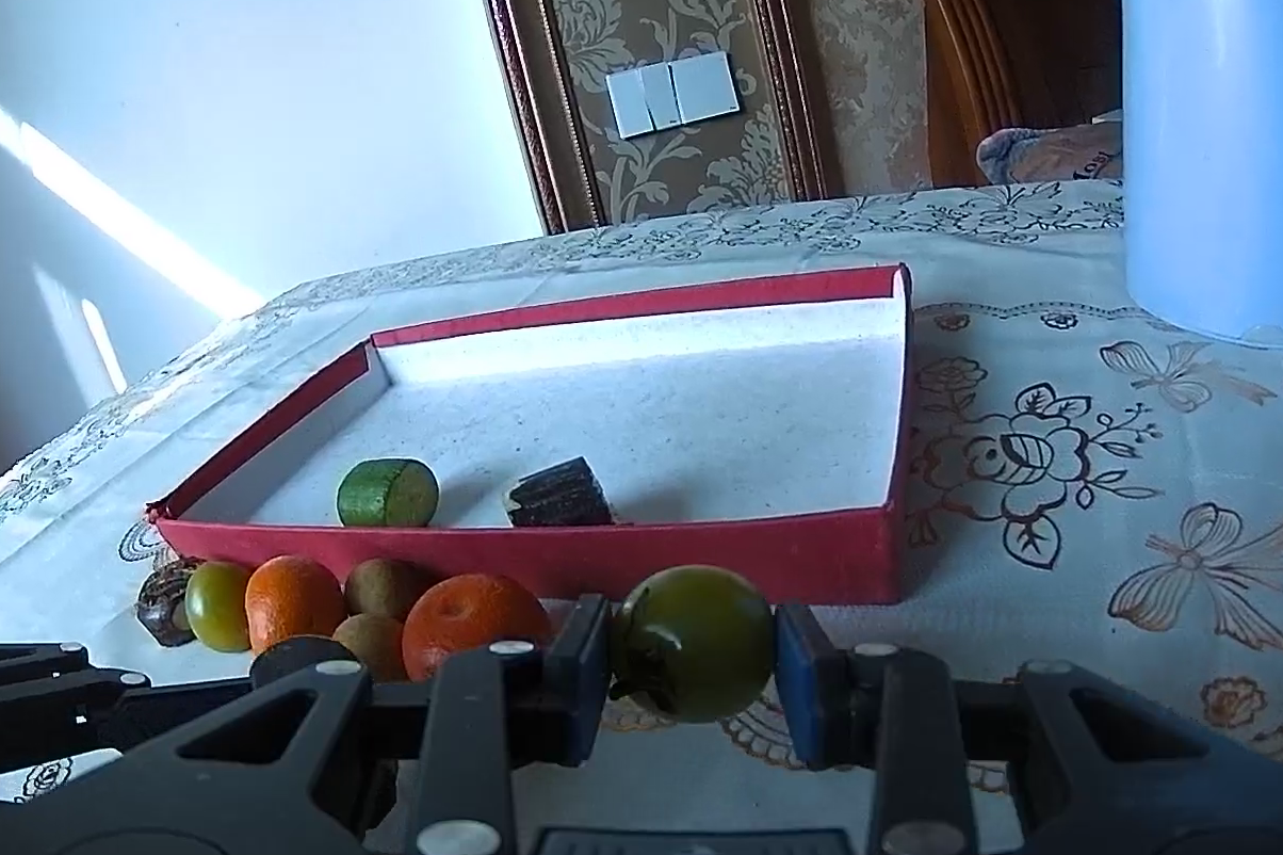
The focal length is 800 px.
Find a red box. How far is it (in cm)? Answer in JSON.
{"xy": [742, 406], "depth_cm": 33.8}
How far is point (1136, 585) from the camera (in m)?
0.193
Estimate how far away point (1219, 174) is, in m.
0.280
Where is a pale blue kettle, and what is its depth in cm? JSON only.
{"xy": [1268, 180], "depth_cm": 26.5}
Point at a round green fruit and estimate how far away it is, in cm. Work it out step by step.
Location: (694, 632)
Edges: (692, 566), (692, 721)
Size in the image = 721 - 566 = 155 px
Physical size: about 2.7 cm
Distance = focal length * physical size / size in the image = 800 * 2.7 / 155 = 13.9 cm
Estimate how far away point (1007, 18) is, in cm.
107.7
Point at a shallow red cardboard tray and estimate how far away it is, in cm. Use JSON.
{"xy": [812, 555], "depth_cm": 21.0}
